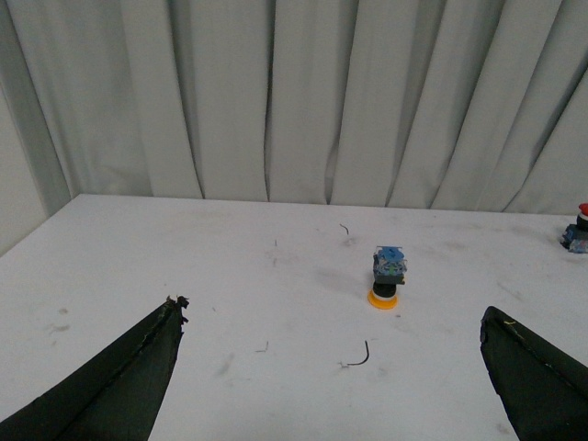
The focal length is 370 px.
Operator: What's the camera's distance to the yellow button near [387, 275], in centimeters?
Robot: 44.8 centimeters
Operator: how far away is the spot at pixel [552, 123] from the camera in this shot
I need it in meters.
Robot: 0.599 meters
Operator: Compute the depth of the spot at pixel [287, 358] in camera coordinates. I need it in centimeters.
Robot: 40.1 centimeters
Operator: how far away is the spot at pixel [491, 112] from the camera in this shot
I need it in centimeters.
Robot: 56.9 centimeters
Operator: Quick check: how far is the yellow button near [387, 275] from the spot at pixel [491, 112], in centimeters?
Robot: 33.0 centimeters
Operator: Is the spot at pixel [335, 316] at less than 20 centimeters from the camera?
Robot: no
